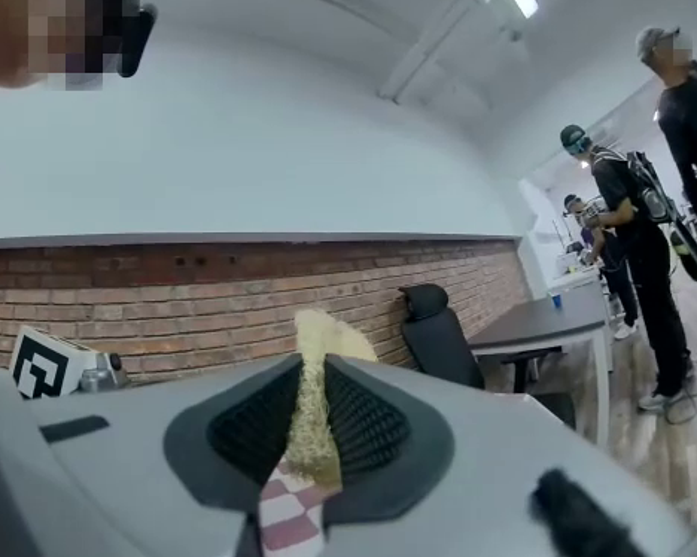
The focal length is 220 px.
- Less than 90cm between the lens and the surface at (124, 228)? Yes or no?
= Yes
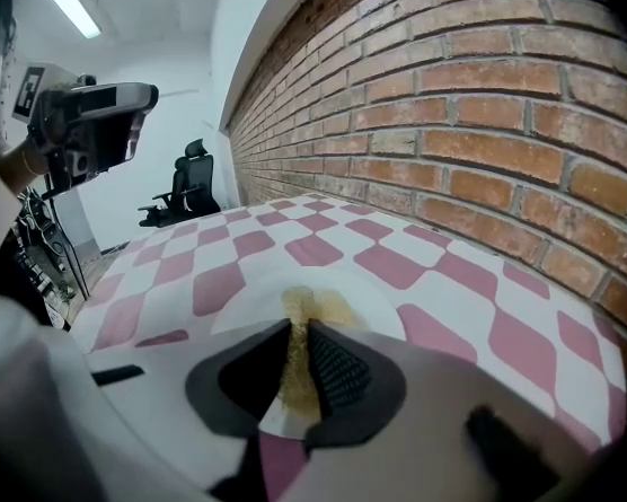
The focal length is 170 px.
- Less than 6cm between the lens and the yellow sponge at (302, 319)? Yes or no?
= No
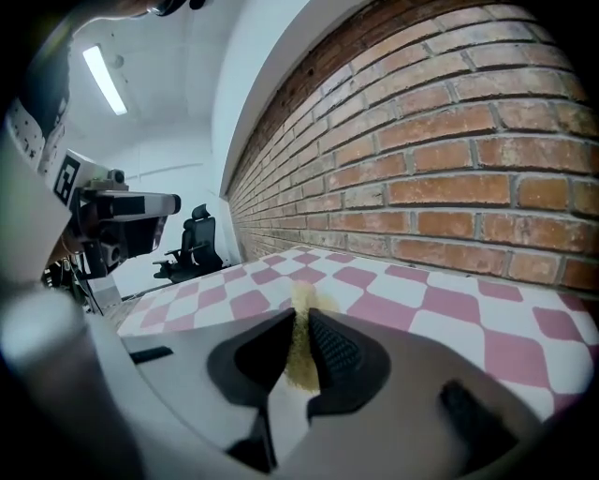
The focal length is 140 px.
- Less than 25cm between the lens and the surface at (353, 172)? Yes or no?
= No
